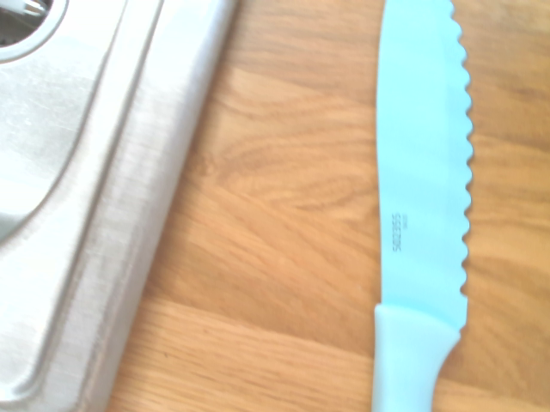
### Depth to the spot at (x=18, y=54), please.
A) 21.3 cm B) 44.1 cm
A

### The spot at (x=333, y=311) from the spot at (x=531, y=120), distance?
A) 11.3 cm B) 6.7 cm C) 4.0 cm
A

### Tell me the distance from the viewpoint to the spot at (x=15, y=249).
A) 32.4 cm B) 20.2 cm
B

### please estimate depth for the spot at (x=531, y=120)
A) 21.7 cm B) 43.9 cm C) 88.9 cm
A

